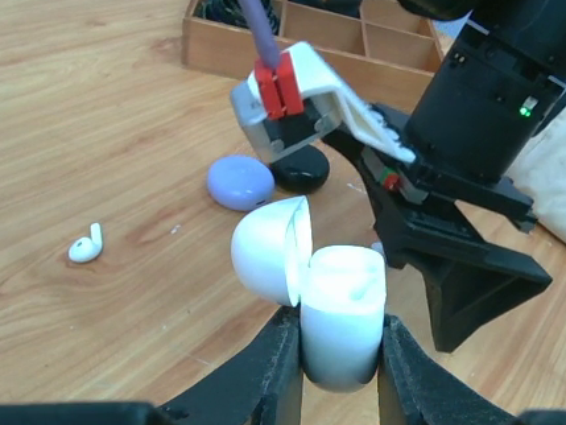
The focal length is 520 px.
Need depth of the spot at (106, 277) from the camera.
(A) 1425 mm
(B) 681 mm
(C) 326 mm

C

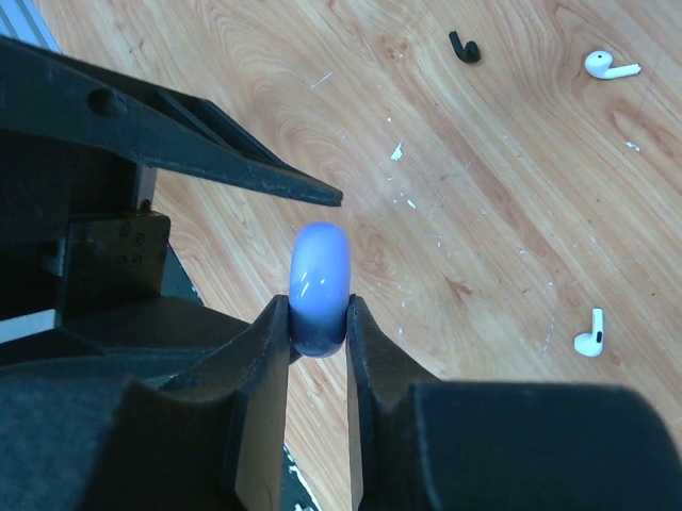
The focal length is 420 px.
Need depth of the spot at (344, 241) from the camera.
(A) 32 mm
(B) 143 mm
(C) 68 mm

B

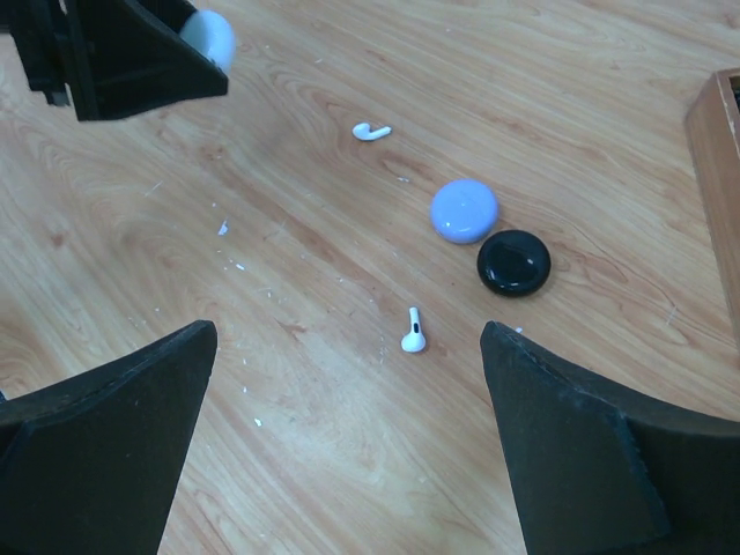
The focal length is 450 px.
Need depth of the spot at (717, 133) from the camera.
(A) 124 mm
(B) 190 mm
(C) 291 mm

C

